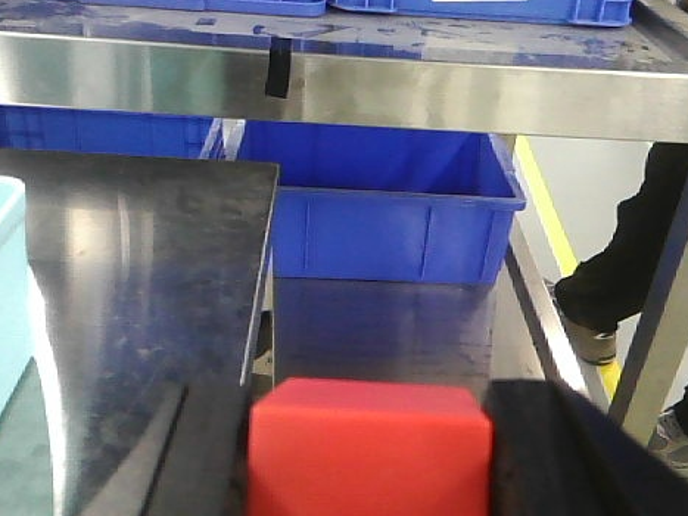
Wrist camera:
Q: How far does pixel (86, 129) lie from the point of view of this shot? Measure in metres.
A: 1.404 m from the camera.
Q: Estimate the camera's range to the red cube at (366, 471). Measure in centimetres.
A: That's 9.6 cm.
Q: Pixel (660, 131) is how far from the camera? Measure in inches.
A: Estimated at 23.4 in.
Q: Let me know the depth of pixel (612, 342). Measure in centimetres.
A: 166.8 cm from the camera.
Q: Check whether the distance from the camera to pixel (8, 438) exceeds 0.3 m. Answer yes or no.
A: Yes
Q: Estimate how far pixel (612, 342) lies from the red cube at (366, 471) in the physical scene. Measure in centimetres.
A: It's about 169.5 cm.
